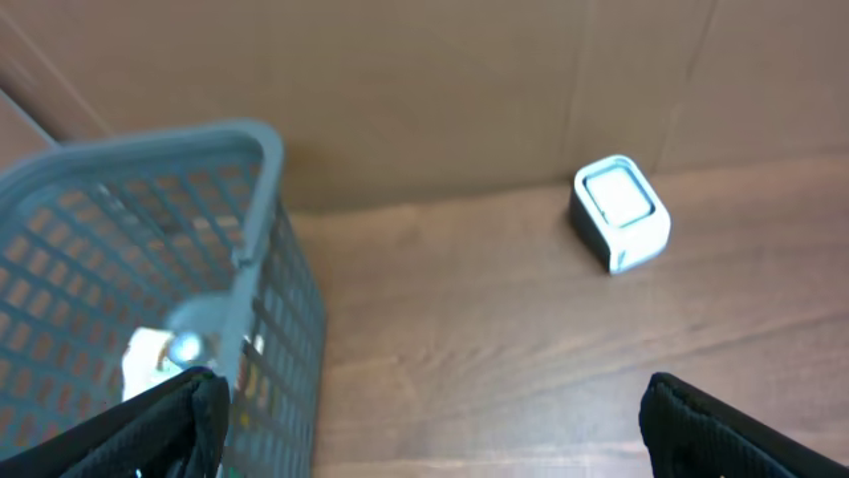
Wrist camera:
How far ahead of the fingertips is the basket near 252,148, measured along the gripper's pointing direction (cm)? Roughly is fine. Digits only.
33
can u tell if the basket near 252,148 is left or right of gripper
left
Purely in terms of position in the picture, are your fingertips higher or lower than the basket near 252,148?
lower
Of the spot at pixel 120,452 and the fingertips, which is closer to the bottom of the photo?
the spot at pixel 120,452
